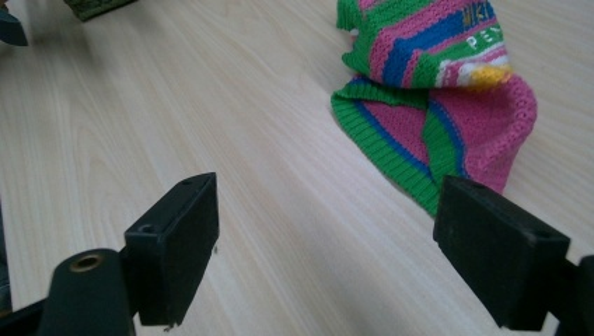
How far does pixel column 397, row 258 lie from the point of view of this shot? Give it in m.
Looks like 0.169 meters.
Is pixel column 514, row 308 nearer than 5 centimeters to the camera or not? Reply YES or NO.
NO
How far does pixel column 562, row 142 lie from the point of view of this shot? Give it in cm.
Estimated at 19.4 centimeters.
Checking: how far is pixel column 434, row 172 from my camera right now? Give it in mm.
That's 187 millimeters.
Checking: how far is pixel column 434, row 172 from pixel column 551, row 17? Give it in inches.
Estimated: 7.7 inches.
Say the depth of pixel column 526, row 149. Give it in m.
It's about 0.194 meters away.
